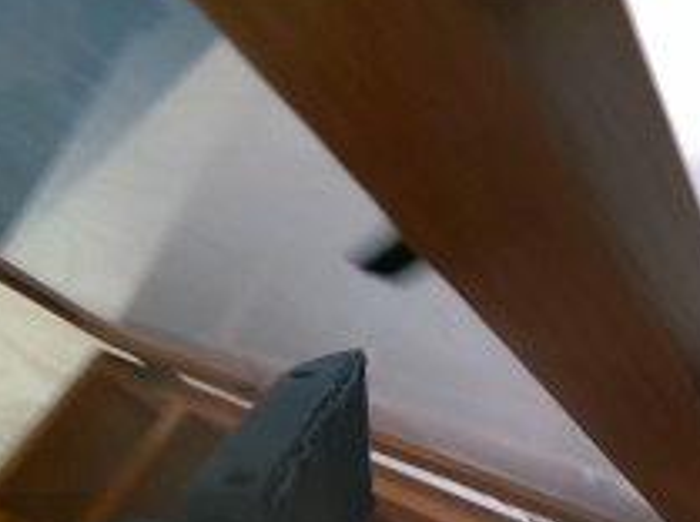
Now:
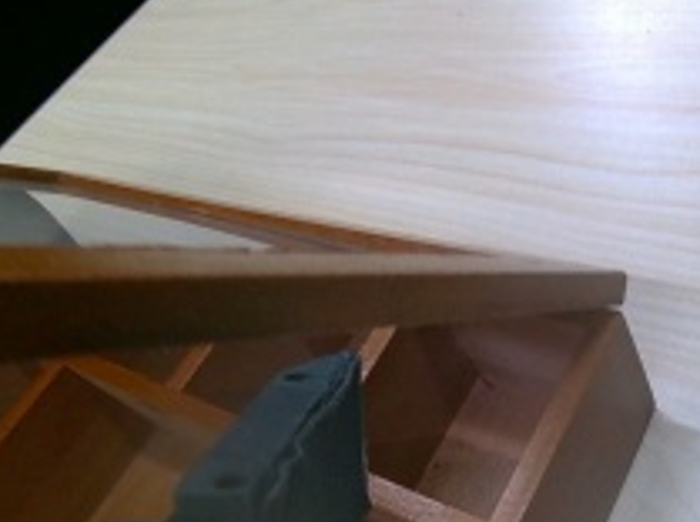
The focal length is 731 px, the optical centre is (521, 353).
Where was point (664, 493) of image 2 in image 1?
out of view
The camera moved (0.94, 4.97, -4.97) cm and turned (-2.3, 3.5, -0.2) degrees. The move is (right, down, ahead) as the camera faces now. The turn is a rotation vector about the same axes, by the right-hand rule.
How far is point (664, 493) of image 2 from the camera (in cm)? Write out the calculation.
Same point in image 1: out of view, so can't triangulate
Depth ≈ 21.2 cm
